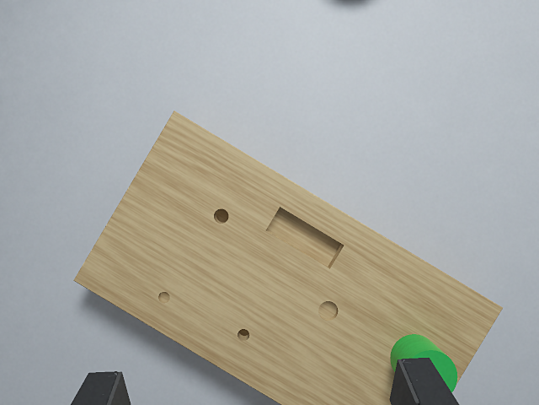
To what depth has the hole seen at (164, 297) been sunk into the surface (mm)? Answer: 3
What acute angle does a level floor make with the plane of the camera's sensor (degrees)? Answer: 1
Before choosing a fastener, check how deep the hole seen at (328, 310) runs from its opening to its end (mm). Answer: 4
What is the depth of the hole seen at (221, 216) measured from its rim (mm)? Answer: 9
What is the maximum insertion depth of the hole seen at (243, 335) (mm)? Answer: 7
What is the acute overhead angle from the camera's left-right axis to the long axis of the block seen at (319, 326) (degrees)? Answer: 31
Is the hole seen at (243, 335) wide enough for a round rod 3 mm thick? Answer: Yep
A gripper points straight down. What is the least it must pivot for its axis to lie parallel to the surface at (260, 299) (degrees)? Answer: 90
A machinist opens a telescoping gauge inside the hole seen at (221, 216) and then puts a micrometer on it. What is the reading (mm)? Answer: 8
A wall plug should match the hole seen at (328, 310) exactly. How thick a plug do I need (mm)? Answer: 10
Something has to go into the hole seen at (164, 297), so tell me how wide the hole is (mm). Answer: 6
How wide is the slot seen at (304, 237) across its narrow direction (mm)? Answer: 14
